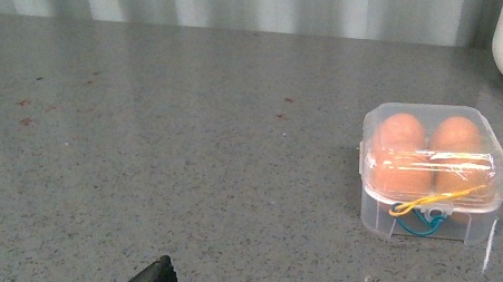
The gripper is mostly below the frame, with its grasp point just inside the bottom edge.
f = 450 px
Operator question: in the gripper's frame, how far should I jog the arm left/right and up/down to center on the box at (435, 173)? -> 7.0 cm right / 7.5 cm down
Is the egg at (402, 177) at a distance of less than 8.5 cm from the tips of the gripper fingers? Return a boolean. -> false
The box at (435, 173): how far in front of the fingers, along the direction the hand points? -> 18.1 cm
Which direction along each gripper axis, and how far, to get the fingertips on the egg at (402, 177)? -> 4.8 cm right / 7.8 cm down / 18.0 cm forward
